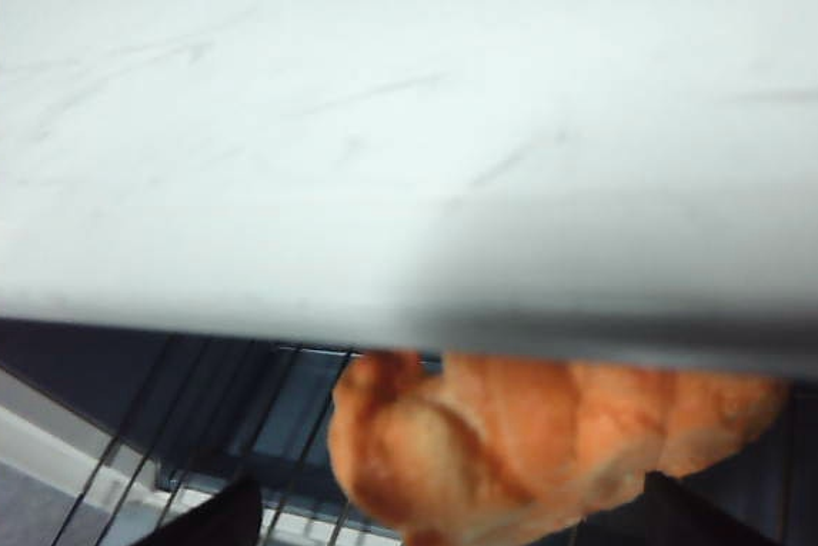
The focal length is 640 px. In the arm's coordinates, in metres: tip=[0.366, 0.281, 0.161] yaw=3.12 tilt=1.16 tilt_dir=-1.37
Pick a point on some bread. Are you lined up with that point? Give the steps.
Bread: at (540, 442)
Going straight down, the gripper lands at: (456, 495)
Gap right in the image ≈ 0.014 m
Gap up in the image ≈ 0.014 m
Image right, in the arm's axes = (cos(yaw), sin(yaw)) = (cos(3.12), sin(3.12)) = (-1.000, 0.022)
Image up, in the arm's axes = (-sin(yaw), cos(yaw)) = (-0.022, -1.000)
Move = gap right * image right + gap up * image up = 0.014 * (-1.000, 0.022) + 0.014 * (-0.022, -1.000) = (-0.014, -0.014) m
Target = tip + move = (0.366, 0.281) + (-0.014, -0.014) = (0.352, 0.267) m
Distance to move = sqrt((-0.014)^2 + (-0.014)^2) = 0.01980 m
Lined up (within 0.02 m)? 0.01980 < 0.02, so yes
